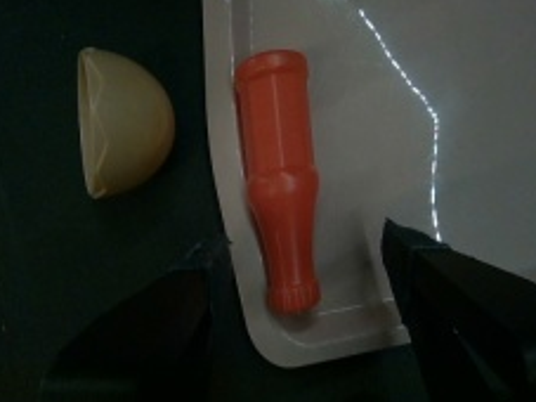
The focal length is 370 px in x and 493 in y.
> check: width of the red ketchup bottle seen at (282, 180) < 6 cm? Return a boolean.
True
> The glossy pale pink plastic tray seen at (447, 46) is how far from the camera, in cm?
~17.2 cm.
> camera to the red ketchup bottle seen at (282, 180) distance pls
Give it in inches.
~5.7 in.
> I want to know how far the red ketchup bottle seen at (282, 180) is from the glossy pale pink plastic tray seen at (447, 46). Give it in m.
~0.094 m.
